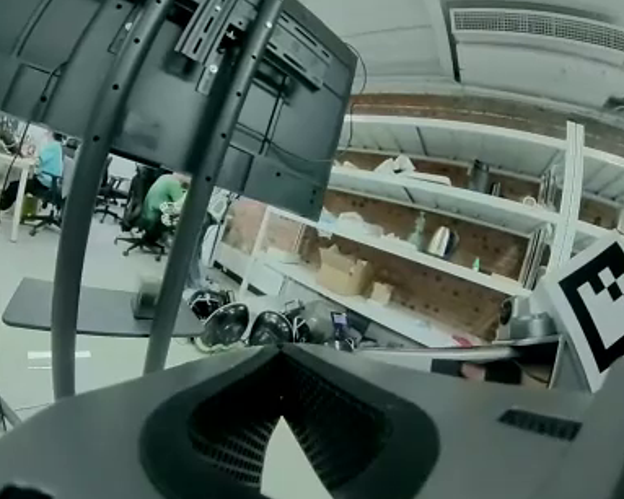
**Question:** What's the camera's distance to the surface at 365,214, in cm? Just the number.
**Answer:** 232.3

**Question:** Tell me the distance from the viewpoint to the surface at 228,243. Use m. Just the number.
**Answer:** 3.284

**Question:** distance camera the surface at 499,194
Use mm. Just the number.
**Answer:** 1311

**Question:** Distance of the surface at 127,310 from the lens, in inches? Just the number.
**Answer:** 20.8

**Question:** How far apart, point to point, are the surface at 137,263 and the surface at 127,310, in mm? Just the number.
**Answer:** 2267

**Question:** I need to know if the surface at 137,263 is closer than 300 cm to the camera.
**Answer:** Yes.

